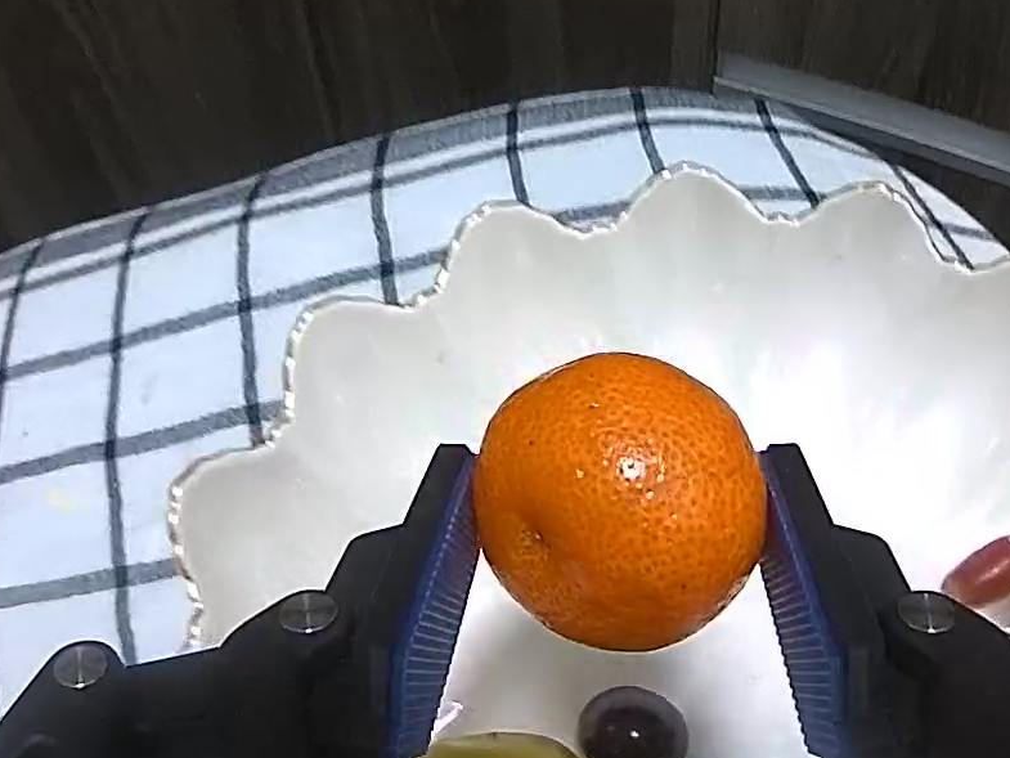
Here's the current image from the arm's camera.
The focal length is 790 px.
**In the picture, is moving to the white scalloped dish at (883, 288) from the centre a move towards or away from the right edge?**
Towards.

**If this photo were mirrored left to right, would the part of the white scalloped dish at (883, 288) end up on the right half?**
No.

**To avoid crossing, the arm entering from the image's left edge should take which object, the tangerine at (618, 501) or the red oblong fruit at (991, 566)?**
The tangerine.

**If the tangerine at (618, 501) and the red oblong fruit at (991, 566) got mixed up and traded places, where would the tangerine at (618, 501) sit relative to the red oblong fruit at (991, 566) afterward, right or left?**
Right.

